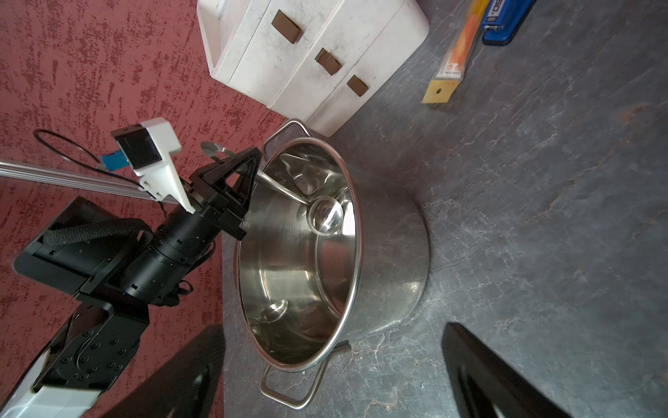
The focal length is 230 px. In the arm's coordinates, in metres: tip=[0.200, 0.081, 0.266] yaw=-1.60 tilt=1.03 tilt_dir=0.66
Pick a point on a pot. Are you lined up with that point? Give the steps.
Pot: pixel (390, 252)
Where the gripper would land if it went straight down: (496, 297)
Offset right in the picture ≈ -0.061 m
Offset up in the picture ≈ 0.043 m
Picture right, in the arm's axes = (cos(yaw), sin(yaw)) = (cos(-1.60), sin(-1.60)) = (-0.029, -1.000)
Picture up, in the arm's axes = (-sin(yaw), cos(yaw)) = (1.000, -0.029)
Move = offset right * picture right + offset up * picture up = -0.061 * (-0.029, -1.000) + 0.043 * (1.000, -0.029) = (0.045, 0.060) m
Target = tip + move = (0.200, 0.081) + (0.045, 0.060) = (0.245, 0.141) m
Length of the move = sqrt(0.045^2 + 0.060^2) = 0.075 m
Lined up (within 0.02 m)? 0.075 >= 0.02, so no
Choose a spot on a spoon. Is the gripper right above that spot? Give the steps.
Spoon: pixel (324, 215)
Where the gripper would land if it went straight down: (496, 297)
Offset right in the picture ≈ -0.251 m
Offset up in the picture ≈ 0.122 m
Picture right, in the arm's axes = (cos(yaw), sin(yaw)) = (cos(-1.60), sin(-1.60)) = (-0.029, -1.000)
Picture up, in the arm's axes = (-sin(yaw), cos(yaw)) = (1.000, -0.029)
Move = offset right * picture right + offset up * picture up = -0.251 * (-0.029, -1.000) + 0.122 * (1.000, -0.029) = (0.129, 0.247) m
Target = tip + move = (0.200, 0.081) + (0.129, 0.247) = (0.329, 0.328) m
Length of the move = sqrt(0.129^2 + 0.247^2) = 0.279 m
Lined up (within 0.02 m)? 0.279 >= 0.02, so no
